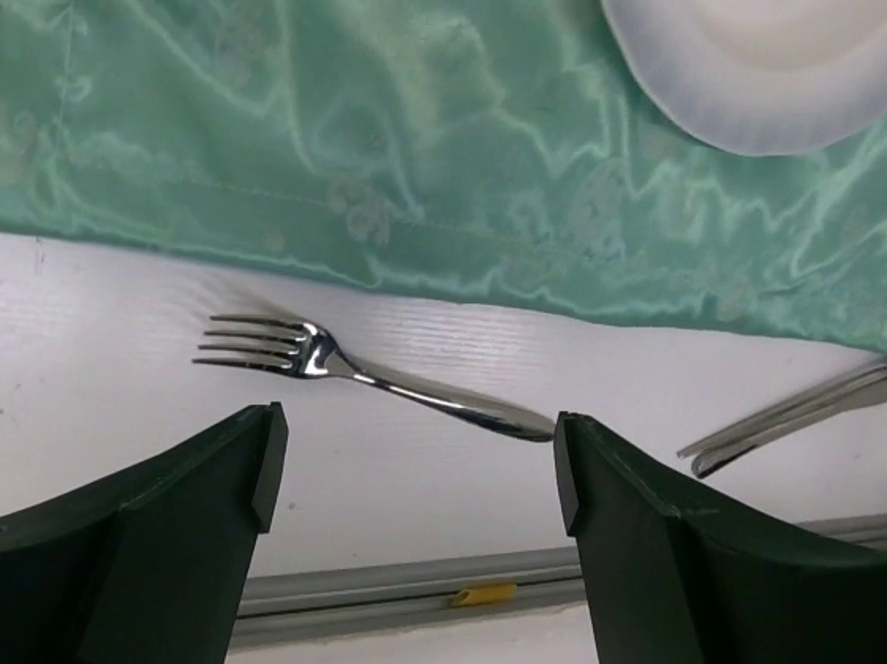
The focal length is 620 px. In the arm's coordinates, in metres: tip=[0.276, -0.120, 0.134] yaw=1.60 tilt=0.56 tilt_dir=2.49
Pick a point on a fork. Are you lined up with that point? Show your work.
Fork: at (280, 343)
Where the gripper would land: (321, 275)
Error right in the image ≈ -0.018 m
Error up in the image ≈ -0.029 m
Image right, in the arm's axes = (cos(yaw), sin(yaw)) = (cos(1.60), sin(1.60)) = (-0.029, 1.000)
Image up, in the arm's axes = (-sin(yaw), cos(yaw)) = (-1.000, -0.029)
Move = error right × image right + error up × image up = -0.018 × (-0.029, 1.000) + (-0.029) × (-1.000, -0.029) = (0.030, -0.017) m
Target = tip + move = (0.276, -0.120) + (0.030, -0.017) = (0.306, -0.137) m
Distance to move = √(0.030² + (-0.017)²) = 0.034 m
Lined up (within 0.02 m)? 0.034 ≥ 0.02, so no
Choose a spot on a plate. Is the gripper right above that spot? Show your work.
Plate: at (769, 62)
Where the gripper would land: (321, 275)
Error right in the image ≈ 0.181 m
Error up in the image ≈ 0.077 m
Image right, in the arm's axes = (cos(yaw), sin(yaw)) = (cos(1.60), sin(1.60)) = (-0.029, 1.000)
Image up, in the arm's axes = (-sin(yaw), cos(yaw)) = (-1.000, -0.029)
Move = error right × image right + error up × image up = 0.181 × (-0.029, 1.000) + 0.077 × (-1.000, -0.029) = (-0.082, 0.179) m
Target = tip + move = (0.276, -0.120) + (-0.082, 0.179) = (0.194, 0.059) m
Distance to move = √((-0.082)² + 0.179²) = 0.197 m
Lined up (within 0.02 m)? 0.197 ≥ 0.02, so no
